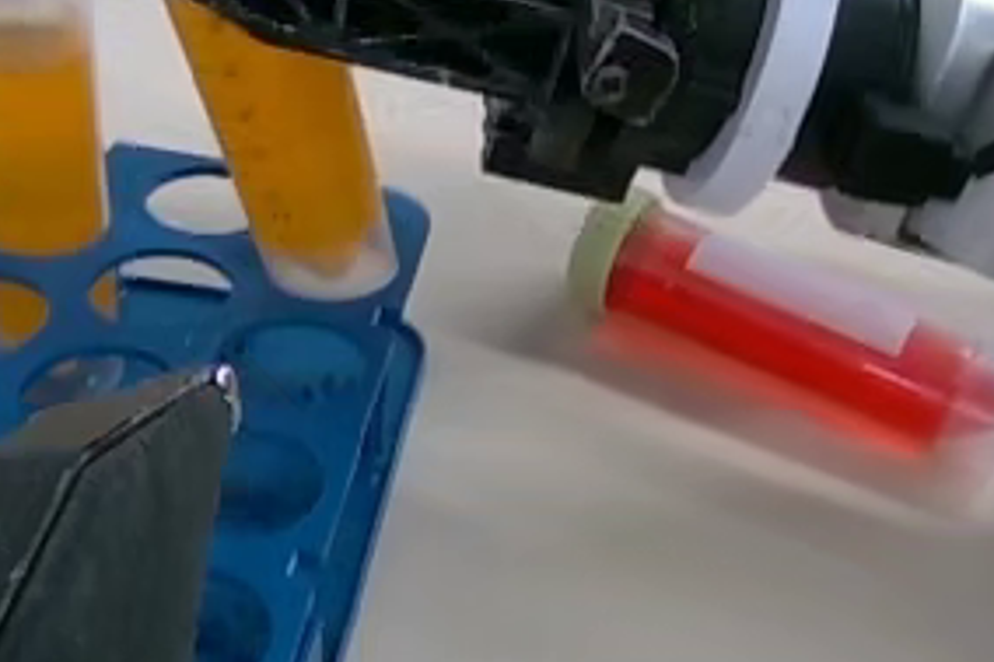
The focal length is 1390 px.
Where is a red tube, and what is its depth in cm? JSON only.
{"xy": [789, 320], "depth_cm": 33.3}
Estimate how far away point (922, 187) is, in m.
0.255
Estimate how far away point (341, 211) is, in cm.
27.2
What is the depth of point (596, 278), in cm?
35.2
